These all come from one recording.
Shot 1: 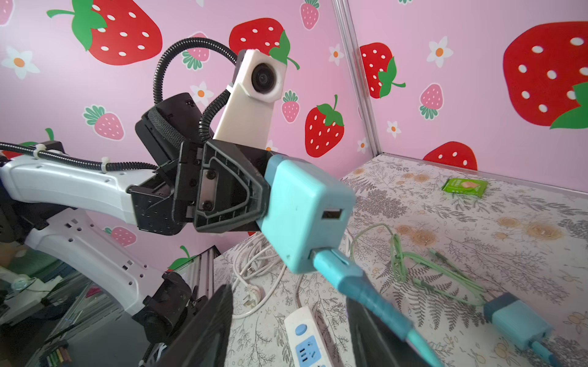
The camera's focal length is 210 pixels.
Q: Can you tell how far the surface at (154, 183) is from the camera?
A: 26.2 cm.
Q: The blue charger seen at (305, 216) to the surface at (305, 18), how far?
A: 76.5 cm.
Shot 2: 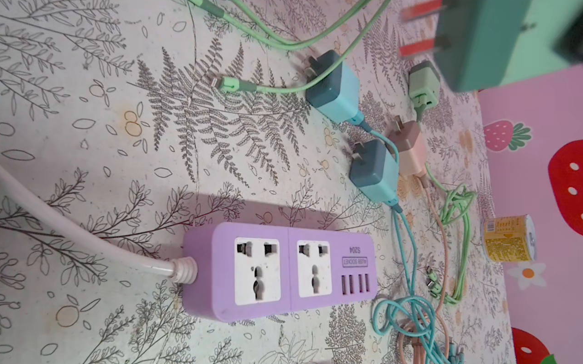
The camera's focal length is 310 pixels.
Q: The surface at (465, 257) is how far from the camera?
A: 49.0 cm.
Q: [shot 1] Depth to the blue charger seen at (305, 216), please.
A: 8.5 cm.
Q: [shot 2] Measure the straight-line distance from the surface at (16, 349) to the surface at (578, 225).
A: 85.6 cm.
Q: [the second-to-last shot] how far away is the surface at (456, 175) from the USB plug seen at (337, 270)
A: 62.3 cm.
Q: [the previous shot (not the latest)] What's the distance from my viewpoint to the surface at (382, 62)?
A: 66.3 cm.
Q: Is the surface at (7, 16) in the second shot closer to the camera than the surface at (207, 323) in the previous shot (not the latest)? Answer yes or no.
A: No.
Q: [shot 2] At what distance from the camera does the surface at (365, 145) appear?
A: 31.6 cm.
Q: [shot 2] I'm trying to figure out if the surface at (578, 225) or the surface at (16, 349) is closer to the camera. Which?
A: The surface at (16, 349).
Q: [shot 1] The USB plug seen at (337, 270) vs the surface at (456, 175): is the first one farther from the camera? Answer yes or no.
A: No.
